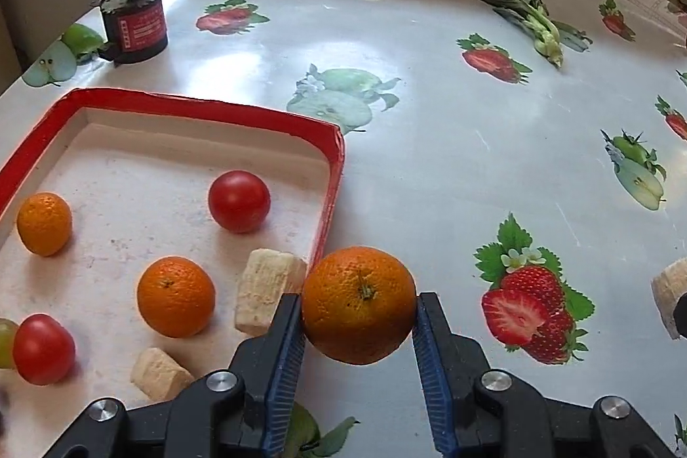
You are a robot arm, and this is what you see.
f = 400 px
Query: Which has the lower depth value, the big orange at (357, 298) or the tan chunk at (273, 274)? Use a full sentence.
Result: The nearer to the camera, of the big orange at (357, 298) and the tan chunk at (273, 274), is the big orange.
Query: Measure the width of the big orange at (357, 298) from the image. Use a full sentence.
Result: The big orange at (357, 298) has a width of 33 millimetres.
